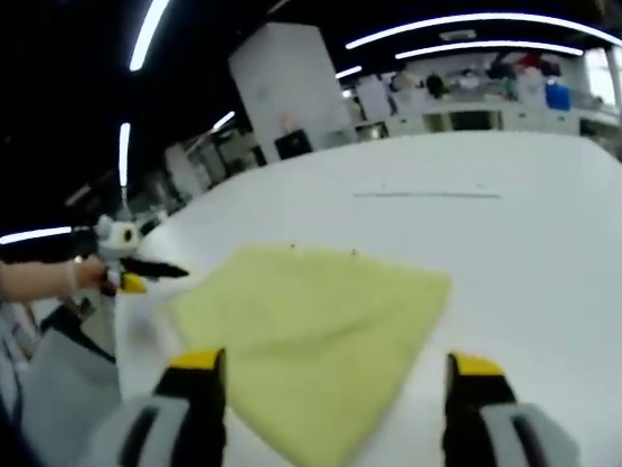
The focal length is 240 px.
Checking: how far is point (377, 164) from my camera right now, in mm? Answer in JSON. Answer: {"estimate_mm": 652}
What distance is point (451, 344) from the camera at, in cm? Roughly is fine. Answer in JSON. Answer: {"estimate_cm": 15}
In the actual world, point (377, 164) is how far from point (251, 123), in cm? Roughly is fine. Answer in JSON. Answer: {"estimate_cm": 306}
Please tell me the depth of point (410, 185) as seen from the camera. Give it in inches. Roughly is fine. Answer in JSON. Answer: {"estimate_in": 17}
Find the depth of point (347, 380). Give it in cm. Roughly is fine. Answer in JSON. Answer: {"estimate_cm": 16}
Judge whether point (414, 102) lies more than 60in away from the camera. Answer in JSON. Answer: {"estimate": true}
